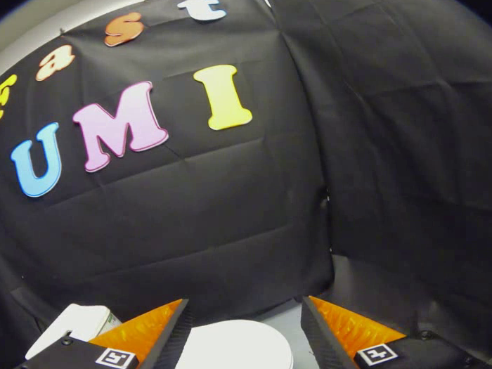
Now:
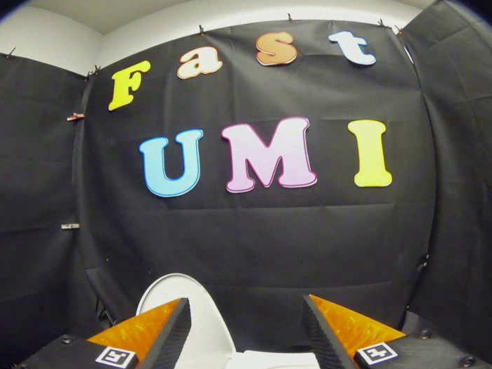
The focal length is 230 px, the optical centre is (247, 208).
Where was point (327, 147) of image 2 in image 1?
[175, 101]
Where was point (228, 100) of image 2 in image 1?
[77, 86]
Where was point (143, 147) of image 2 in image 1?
[13, 155]
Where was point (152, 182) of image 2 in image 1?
[25, 185]
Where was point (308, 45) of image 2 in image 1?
[156, 17]
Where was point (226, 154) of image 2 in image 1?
[80, 137]
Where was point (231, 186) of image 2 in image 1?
[89, 166]
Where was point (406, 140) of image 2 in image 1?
[264, 76]
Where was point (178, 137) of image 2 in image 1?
[38, 135]
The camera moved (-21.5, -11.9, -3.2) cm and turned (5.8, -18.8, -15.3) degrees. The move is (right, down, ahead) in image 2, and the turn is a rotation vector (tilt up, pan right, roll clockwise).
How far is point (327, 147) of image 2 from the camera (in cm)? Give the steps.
Same point in image 1: (175, 101)
Lens distortion: too large to triangulate
Estimated depth ≈ 81.9 cm
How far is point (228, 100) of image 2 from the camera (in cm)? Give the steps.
Same point in image 1: (77, 86)
Lens distortion: too large to triangulate
Estimated depth ≈ 91.4 cm
